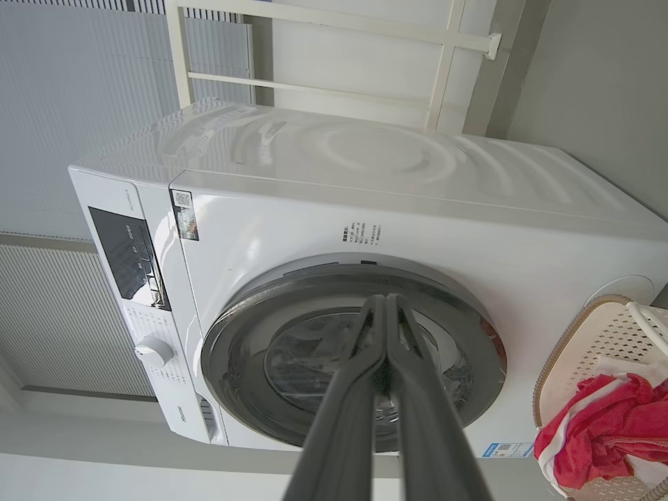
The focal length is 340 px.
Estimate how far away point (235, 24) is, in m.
1.177
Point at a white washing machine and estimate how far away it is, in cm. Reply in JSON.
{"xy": [272, 213], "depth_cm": 42.0}
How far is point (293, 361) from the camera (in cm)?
59.5
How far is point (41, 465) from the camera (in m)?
1.871
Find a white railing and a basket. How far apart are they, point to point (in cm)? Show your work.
White railing: at (448, 37), depth ~ 111.0 cm
Basket: at (621, 329), depth ~ 51.3 cm
Offset in the image plane ~ 88.7 cm
Depth offset = 111.0 - 51.3 = 59.7 cm
Total distance = sqrt(offset in the image plane**2 + depth offset**2) = sqrt(88.7**2 + 59.7**2) = 106.9 cm
